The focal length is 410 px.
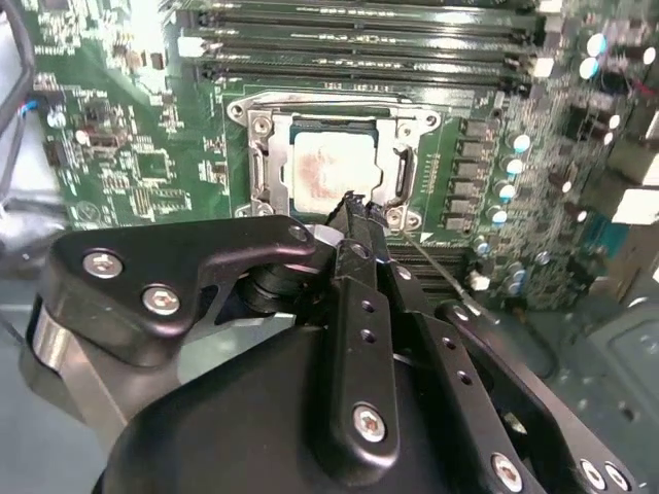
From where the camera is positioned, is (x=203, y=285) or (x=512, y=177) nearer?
(x=203, y=285)

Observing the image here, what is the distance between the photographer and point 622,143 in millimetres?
200

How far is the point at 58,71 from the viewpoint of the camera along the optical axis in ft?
0.606

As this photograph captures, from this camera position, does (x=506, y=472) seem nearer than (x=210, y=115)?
Yes

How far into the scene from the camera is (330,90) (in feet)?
0.623

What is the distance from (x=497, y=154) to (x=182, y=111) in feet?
0.519

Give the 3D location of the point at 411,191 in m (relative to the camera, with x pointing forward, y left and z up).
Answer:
(0.210, -0.043, 0.027)

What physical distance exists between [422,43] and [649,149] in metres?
0.115

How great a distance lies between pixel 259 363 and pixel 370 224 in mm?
86

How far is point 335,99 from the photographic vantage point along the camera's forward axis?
19.2cm

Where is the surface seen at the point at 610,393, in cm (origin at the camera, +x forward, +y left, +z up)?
(19.3, -13.5, -7.1)

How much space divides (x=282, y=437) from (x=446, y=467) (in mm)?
29

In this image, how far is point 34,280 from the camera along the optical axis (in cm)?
26.2

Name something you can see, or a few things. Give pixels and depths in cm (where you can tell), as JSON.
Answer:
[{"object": "dark cpu cover", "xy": [271, 154], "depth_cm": 19.9}, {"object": "green motherboard", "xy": [134, 154], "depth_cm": 20.6}, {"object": "thin wire locking lever", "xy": [450, 278]}]

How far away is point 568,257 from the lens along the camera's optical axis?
242 millimetres

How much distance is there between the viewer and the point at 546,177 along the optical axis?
21.6 centimetres

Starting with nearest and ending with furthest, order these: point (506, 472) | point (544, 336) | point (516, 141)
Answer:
1. point (506, 472)
2. point (516, 141)
3. point (544, 336)

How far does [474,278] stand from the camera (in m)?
0.230
